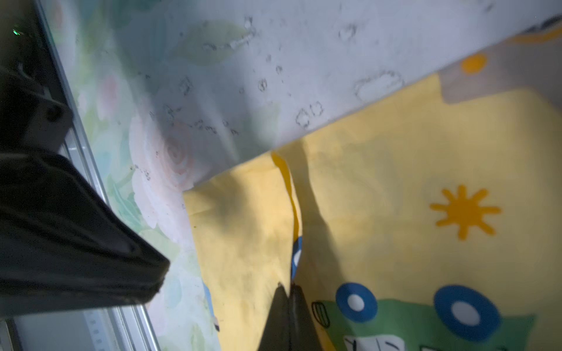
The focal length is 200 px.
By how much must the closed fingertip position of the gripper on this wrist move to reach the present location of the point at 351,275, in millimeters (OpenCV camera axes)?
(34, -6, 5)

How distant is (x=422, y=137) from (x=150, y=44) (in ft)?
0.633

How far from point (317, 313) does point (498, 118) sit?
0.376ft

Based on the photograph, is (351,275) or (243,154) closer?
(351,275)

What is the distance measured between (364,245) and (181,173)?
0.443 feet

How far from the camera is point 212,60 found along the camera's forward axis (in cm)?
12.7

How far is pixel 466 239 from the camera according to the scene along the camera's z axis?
79 millimetres

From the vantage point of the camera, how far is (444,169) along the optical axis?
0.258 feet

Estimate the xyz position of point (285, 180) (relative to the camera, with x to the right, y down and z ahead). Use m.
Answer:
(0.001, 0.000, 0.107)

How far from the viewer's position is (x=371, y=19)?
0.287ft

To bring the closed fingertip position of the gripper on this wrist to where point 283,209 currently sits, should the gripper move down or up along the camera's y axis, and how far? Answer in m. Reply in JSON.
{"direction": "up", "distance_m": 0.036}

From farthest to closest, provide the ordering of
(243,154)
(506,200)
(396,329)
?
(243,154) → (396,329) → (506,200)

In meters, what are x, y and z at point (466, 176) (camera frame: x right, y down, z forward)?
(0.071, -0.002, 0.076)

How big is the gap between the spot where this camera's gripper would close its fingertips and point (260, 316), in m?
0.045

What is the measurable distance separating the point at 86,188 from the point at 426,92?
0.144 metres

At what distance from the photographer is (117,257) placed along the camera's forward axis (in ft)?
0.246

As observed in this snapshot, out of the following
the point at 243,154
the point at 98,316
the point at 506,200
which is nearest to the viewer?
the point at 506,200

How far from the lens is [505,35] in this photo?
2.77 inches

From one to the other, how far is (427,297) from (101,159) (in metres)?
0.284

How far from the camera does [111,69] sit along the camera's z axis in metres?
0.179

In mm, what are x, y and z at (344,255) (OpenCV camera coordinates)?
(31, 36, 101)

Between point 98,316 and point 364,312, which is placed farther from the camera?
point 98,316

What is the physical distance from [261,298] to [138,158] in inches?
5.98

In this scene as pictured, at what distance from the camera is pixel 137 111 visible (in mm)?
168

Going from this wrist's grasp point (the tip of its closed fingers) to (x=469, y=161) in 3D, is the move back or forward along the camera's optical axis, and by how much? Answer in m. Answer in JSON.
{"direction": "back", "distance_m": 0.020}

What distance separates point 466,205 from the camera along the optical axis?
77 millimetres

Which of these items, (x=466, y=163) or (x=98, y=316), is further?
(x=98, y=316)
